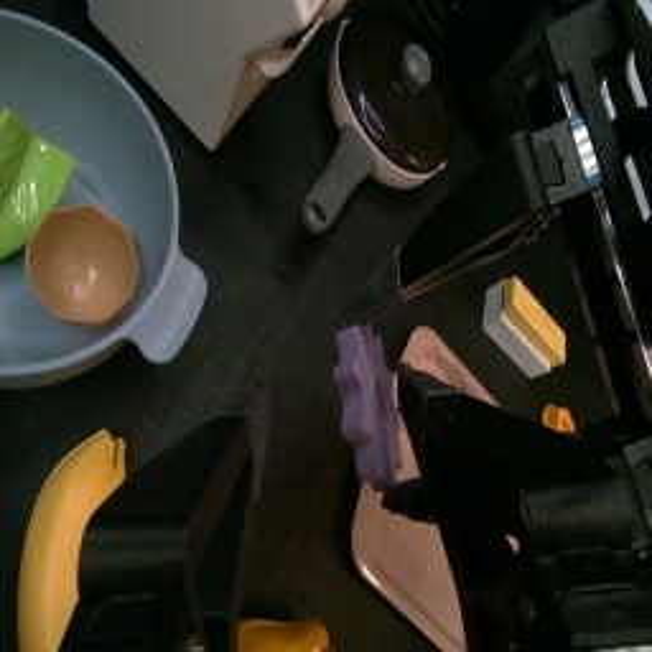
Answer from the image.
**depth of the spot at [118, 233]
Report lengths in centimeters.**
Approximately 18.6 centimeters.

